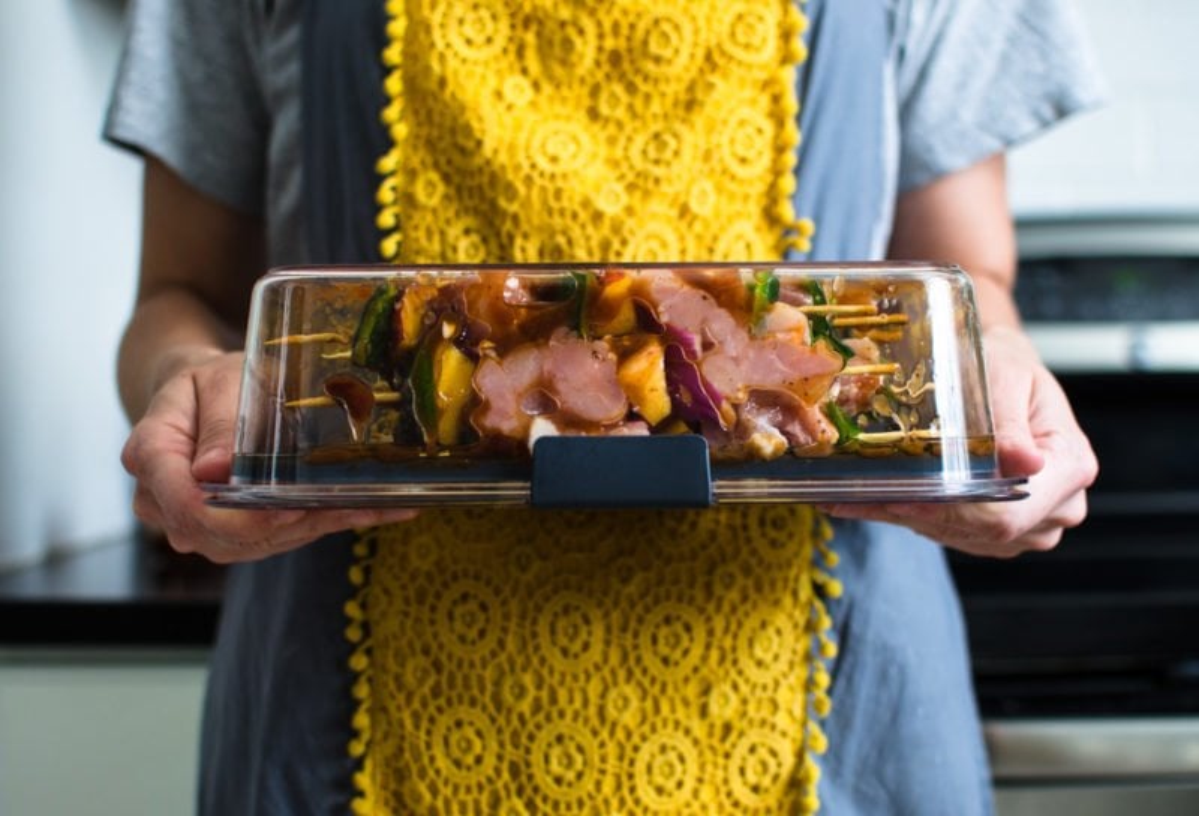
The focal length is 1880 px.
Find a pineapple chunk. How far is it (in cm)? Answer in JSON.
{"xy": [451, 392], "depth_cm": 79.4}
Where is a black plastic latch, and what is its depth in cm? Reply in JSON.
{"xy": [621, 471], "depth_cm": 76.9}
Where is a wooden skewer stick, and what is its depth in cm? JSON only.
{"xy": [331, 402], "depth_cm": 81.3}
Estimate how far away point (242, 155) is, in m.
1.14
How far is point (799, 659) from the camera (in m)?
0.98
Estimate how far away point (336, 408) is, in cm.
81.2
